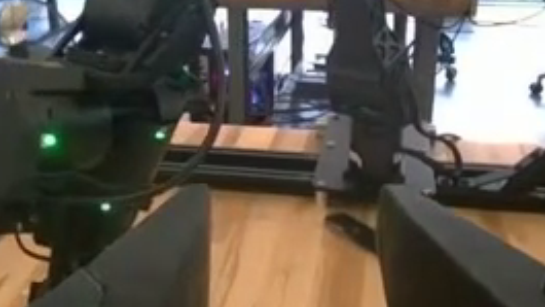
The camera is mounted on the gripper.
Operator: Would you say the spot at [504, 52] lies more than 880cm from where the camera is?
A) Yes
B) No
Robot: B
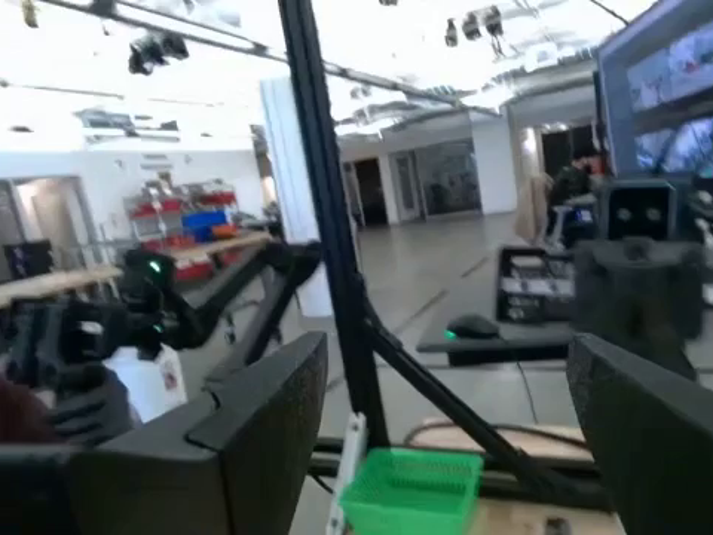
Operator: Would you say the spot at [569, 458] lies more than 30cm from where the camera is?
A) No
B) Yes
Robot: B
